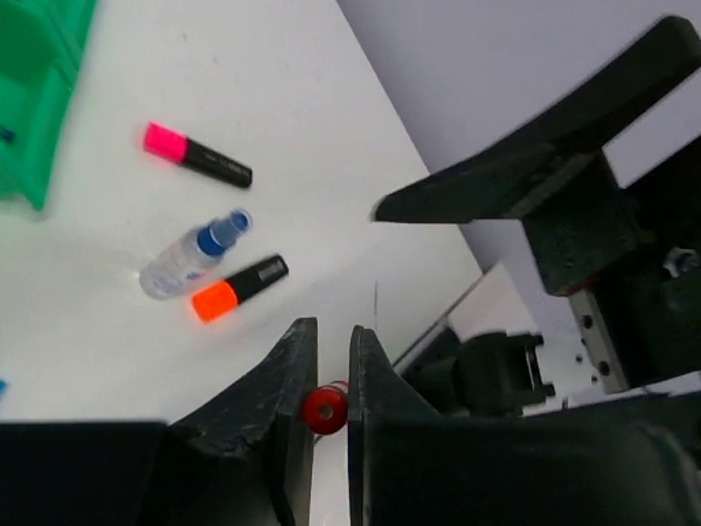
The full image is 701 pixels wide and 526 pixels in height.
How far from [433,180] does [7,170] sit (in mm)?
269

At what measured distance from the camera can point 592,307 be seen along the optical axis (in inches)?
8.59

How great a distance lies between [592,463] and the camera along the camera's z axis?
0.03m

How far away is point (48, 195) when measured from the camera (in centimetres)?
39.8

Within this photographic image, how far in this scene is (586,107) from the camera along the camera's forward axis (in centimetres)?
18.5

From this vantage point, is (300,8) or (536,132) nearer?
(536,132)

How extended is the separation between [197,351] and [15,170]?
0.609 ft

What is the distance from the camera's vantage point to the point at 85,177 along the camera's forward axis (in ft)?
1.38

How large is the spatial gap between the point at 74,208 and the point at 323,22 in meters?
0.45

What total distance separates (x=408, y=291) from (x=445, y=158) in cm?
24.4

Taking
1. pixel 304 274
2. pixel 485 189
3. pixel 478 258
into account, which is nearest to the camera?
pixel 485 189

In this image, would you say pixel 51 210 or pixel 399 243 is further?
pixel 399 243

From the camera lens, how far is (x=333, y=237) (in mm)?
590

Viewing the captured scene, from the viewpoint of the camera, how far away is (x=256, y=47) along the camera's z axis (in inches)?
23.99

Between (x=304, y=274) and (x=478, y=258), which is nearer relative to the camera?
(x=304, y=274)

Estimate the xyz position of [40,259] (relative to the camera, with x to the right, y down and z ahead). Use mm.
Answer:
(-219, -2, 379)

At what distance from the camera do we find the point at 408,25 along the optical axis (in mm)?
746

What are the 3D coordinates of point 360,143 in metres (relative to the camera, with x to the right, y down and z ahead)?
(0.013, -0.151, 0.680)

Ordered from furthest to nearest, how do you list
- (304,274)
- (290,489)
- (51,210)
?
(304,274)
(51,210)
(290,489)

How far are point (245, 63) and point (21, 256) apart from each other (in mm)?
324

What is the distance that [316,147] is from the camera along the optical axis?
623mm

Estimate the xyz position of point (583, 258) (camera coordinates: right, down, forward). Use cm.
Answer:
(9.3, -0.2, 21.3)

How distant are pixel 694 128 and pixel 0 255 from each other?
26.81 inches
